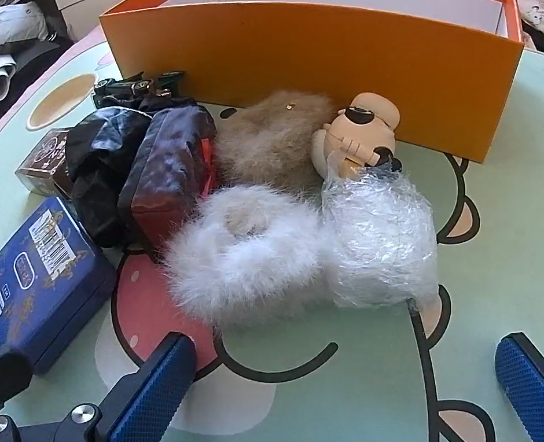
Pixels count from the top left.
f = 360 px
I want to know how far the surface at (387, 67) is from the camera. Answer: ~13.8 cm
Find the depth of the surface at (217, 218). Answer: ~11.5 cm
Tell me the distance between the camera and the surface at (182, 355). Answer: ~10.6 cm
Depth check: which is nearer the camera, the surface at (488, 7) or the surface at (495, 103)? Answer: The surface at (495, 103)
